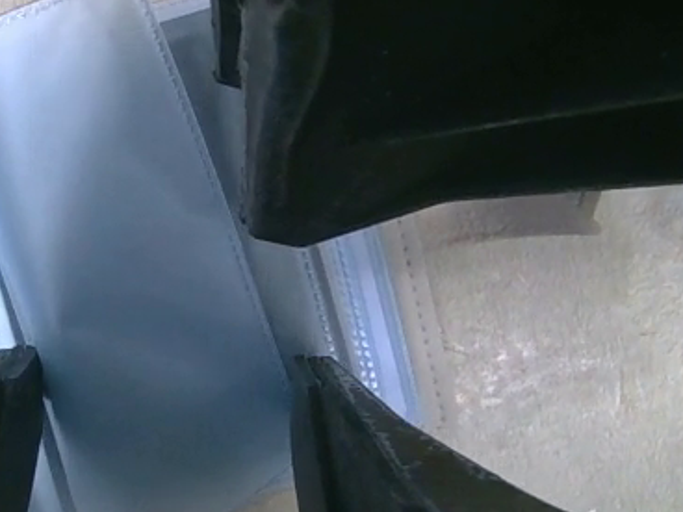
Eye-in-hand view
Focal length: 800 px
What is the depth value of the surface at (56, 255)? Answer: 13.8 centimeters
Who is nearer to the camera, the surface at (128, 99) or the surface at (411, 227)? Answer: the surface at (128, 99)
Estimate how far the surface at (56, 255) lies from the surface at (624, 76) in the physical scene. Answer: 10.1 centimeters
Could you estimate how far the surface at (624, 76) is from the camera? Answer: 7.2 centimeters
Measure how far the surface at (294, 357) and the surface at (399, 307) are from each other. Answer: 3.5 centimeters
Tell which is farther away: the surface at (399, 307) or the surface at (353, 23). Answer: the surface at (399, 307)
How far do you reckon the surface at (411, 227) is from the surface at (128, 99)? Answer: 6.8 centimeters
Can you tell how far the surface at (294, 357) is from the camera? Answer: 14.9 centimeters
